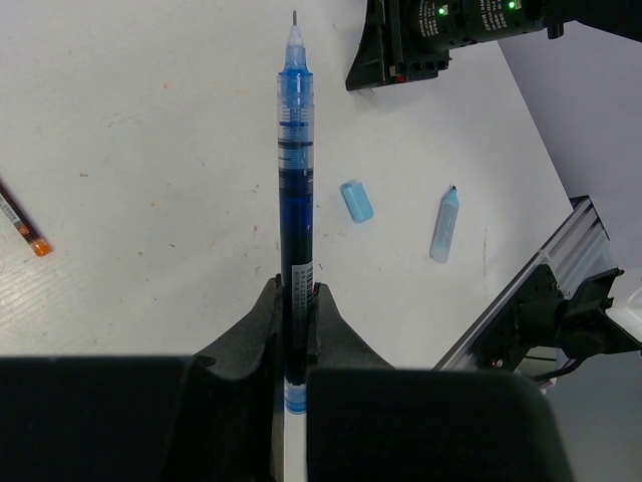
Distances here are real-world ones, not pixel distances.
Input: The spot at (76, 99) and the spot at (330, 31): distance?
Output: 11.0 inches
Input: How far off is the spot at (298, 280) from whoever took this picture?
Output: 4.7 inches
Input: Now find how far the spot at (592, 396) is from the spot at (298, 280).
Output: 27.5 inches
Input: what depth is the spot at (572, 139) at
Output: 25.3 inches
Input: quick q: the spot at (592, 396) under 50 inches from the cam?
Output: yep
